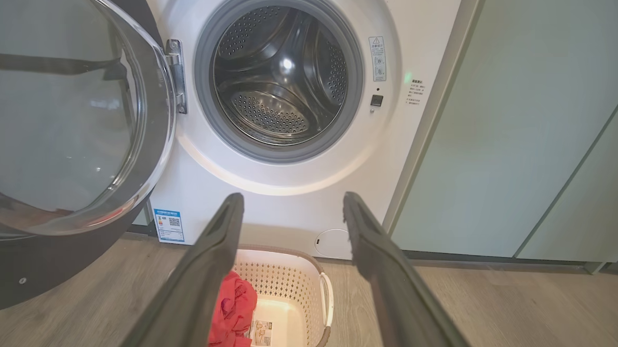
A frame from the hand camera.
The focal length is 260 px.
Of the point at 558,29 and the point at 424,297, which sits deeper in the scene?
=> point at 558,29
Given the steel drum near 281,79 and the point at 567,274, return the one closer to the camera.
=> steel drum near 281,79
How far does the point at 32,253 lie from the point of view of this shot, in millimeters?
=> 273
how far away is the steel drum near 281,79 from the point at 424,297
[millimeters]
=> 501
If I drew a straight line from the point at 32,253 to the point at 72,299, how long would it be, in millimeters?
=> 422
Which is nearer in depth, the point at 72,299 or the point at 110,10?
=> point at 110,10
